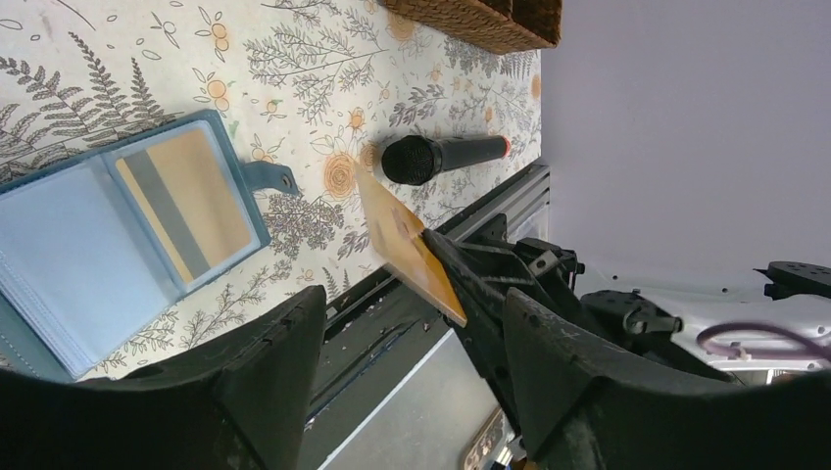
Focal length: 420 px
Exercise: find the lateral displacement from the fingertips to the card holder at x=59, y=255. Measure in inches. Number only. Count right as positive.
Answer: -6.9
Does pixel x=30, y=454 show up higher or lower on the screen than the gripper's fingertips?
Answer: lower
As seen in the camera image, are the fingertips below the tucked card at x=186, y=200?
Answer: yes
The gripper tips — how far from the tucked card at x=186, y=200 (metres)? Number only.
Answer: 0.185
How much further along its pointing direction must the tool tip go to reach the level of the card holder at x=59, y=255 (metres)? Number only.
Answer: 0.045
